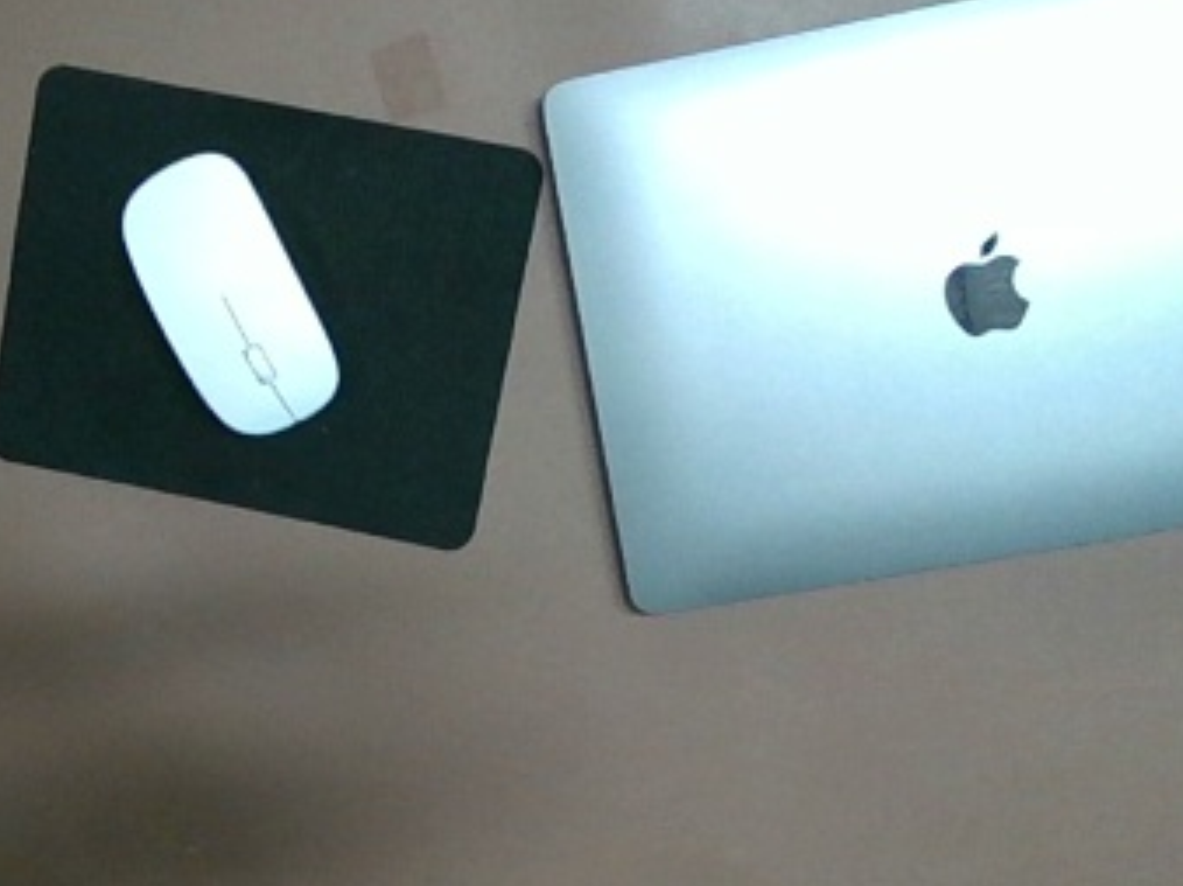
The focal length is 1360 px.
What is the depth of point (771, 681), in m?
0.548
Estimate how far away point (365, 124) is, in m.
0.531
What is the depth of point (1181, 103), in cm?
49.8
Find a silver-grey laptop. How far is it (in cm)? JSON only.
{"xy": [999, 274], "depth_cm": 51.2}
